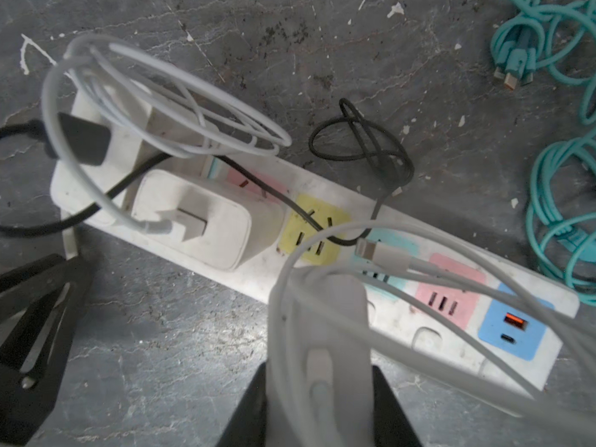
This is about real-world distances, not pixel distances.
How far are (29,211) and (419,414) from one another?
30.7 centimetres

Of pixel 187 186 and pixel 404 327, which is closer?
pixel 187 186

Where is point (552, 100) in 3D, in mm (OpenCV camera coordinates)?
(167, -75, 170)

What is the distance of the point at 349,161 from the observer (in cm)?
18.9

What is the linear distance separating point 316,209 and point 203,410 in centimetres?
16.2

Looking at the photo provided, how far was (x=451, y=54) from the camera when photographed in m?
0.175

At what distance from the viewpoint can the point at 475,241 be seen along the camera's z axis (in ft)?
0.598

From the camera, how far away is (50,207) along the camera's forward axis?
0.716 ft

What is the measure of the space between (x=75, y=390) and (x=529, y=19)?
0.380m

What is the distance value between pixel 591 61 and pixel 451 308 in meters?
0.177

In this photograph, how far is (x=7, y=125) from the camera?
0.217 metres

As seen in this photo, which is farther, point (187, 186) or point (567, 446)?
point (567, 446)

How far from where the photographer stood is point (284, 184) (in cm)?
16.6

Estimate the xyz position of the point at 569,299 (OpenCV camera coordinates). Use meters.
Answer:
(0.160, 0.042, 0.156)

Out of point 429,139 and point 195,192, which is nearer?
point 195,192

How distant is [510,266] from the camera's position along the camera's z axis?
15.7cm

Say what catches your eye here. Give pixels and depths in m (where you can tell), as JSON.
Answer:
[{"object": "black plug", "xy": [83, 136]}, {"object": "white charger", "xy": [193, 224], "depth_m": 0.110}, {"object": "white plug", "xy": [320, 326]}, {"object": "strip", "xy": [440, 334], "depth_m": 0.159}]

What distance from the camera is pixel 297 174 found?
0.165m
